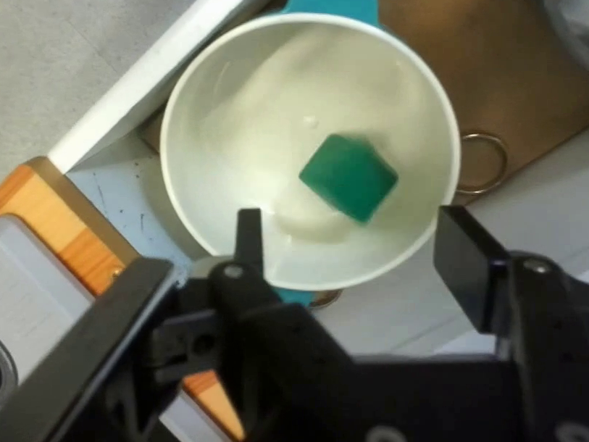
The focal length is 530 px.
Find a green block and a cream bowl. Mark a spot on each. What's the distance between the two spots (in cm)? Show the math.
Green block: pixel (351, 177), depth ≈ 25.8 cm
Cream bowl: pixel (211, 109), depth ≈ 25.9 cm
Gap across the image ≈ 7.6 cm
Depth gap = 25.9 - 25.8 = 0.1 cm
Total distance = √(gap across the image² + depth gap²) = √(7.6² + 0.1²) = 7.6 cm
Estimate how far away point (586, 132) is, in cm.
25.8
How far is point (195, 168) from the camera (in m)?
0.260
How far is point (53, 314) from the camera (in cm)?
22.7
